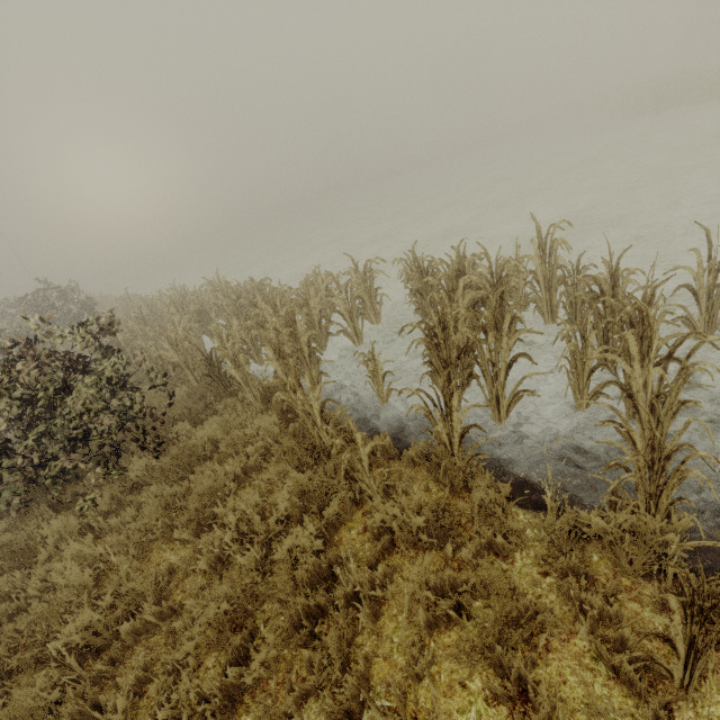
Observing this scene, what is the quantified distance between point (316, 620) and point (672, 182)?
52.5 feet

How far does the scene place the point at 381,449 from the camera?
4.68m

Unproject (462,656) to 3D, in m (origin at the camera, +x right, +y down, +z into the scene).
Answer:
(0.78, 2.24, 2.71)

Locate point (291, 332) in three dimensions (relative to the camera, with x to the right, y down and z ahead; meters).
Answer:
(-1.18, -0.48, 6.25)

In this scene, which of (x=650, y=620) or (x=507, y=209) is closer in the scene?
(x=650, y=620)

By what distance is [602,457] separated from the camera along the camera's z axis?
3869 millimetres

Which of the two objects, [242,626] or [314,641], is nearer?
[314,641]

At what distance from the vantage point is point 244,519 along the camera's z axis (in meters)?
4.09

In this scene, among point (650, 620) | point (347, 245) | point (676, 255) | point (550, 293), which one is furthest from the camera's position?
point (347, 245)

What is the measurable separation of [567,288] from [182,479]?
21.8 ft

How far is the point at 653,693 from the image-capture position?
88.7 inches

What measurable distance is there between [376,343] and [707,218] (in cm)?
844

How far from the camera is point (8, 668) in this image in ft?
10.9

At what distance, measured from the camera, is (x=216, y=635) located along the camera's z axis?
3117 mm

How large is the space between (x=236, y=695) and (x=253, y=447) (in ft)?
9.74

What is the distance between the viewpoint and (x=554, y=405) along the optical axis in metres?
4.81

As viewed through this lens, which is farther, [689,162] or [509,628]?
[689,162]

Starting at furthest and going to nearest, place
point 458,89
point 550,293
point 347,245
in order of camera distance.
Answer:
point 458,89
point 347,245
point 550,293

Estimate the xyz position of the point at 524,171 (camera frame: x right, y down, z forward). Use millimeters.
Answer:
(10902, -12464, 23812)

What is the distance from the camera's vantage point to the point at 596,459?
3867 mm

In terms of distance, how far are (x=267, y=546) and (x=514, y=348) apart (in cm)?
501

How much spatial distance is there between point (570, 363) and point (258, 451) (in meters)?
4.36
